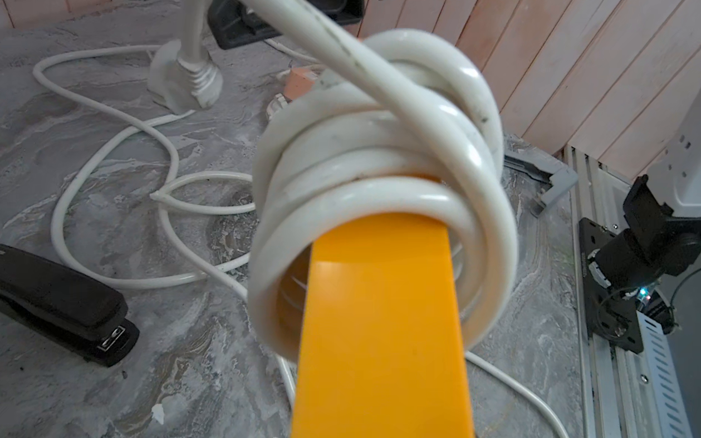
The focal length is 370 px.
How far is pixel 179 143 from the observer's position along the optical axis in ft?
1.33

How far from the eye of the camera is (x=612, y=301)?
437mm

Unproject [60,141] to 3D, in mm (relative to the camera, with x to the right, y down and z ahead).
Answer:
(-264, -67, 366)

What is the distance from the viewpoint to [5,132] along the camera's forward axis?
1.166 feet

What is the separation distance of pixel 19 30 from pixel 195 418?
0.47m

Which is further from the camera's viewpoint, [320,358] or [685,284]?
[685,284]

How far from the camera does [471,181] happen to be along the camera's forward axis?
0.07 metres

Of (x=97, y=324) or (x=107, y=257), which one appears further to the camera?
(x=107, y=257)

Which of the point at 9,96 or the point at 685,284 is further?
the point at 685,284

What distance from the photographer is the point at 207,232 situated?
35.0cm

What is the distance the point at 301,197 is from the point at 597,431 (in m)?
0.41

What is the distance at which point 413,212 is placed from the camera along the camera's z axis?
72 mm

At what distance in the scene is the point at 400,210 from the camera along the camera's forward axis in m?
0.07

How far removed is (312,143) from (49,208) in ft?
1.11

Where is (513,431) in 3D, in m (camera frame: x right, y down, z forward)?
(0.142, 0.172, 0.316)

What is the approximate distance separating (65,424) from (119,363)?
0.130ft

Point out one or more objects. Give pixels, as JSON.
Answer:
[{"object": "plug", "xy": [186, 71]}]

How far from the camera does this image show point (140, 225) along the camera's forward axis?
336 mm
